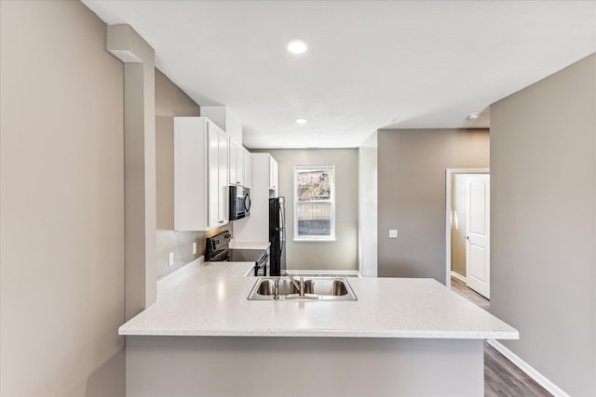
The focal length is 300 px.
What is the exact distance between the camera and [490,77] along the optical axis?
245 centimetres

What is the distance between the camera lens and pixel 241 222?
14.0 ft

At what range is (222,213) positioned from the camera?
2.76 meters

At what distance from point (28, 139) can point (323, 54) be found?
5.47ft

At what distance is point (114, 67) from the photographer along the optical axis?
1.70 meters

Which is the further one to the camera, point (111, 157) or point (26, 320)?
point (111, 157)

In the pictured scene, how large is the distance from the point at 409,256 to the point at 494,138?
6.44 ft

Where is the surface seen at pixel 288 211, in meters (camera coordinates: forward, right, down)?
(6.04, -0.20, 0.27)

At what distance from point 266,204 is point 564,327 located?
3341 millimetres

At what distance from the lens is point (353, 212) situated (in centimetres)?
600

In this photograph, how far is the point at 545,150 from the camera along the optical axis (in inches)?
99.0

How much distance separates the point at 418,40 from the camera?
5.99ft

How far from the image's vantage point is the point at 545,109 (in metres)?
2.51

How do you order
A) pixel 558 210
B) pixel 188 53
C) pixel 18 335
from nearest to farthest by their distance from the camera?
1. pixel 18 335
2. pixel 188 53
3. pixel 558 210

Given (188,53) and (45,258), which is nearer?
(45,258)

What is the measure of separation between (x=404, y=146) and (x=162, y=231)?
3512 mm

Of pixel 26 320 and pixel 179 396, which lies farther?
pixel 179 396

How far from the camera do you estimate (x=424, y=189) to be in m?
4.38

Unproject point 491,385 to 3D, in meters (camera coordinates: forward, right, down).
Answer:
(2.58, 1.68, 1.63)

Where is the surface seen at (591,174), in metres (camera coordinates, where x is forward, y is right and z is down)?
(2.11, 2.09, -0.17)

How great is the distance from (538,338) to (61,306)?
3447 millimetres

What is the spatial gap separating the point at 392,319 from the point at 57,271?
5.45 ft

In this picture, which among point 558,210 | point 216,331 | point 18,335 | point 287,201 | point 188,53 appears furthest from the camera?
point 287,201
